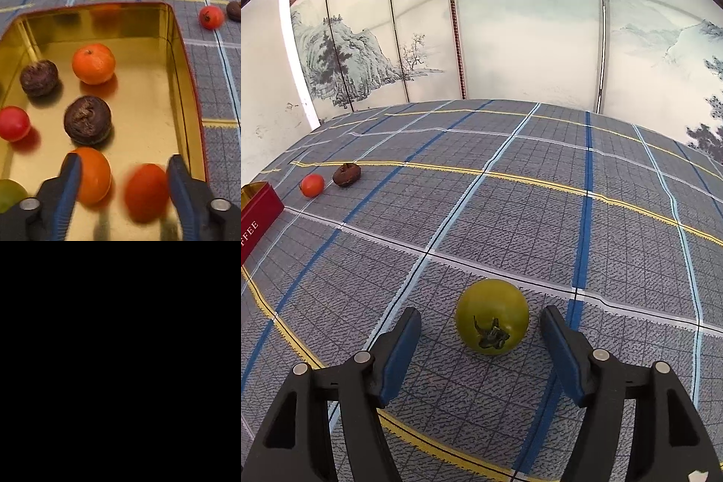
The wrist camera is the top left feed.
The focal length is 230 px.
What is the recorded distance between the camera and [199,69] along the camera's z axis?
0.750ft

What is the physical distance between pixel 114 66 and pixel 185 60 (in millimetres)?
72

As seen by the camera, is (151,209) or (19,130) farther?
(19,130)

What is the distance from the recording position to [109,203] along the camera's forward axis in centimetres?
16.6

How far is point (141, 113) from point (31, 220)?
14.9 cm

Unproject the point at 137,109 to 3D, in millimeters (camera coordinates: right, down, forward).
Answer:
(15, -10, 210)

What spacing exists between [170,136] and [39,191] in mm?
130

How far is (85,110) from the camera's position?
0.18 metres

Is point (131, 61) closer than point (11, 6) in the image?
Yes

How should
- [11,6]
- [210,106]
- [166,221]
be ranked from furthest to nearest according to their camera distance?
[11,6]
[210,106]
[166,221]

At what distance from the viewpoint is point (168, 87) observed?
21.9cm

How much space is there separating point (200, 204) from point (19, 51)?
244 millimetres

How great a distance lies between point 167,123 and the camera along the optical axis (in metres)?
0.20

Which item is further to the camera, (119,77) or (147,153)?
(119,77)

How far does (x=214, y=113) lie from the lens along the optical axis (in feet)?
0.65

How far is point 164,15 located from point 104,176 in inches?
6.82

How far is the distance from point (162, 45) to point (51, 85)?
0.13m

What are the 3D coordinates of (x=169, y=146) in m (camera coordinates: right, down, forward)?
(0.040, 0.022, 0.187)

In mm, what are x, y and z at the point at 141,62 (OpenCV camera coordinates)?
(22, -60, 240)

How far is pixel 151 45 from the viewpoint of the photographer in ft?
0.82

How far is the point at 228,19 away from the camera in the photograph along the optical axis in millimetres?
276

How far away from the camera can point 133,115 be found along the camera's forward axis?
0.21 m

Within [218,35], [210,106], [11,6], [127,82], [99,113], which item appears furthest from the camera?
[11,6]
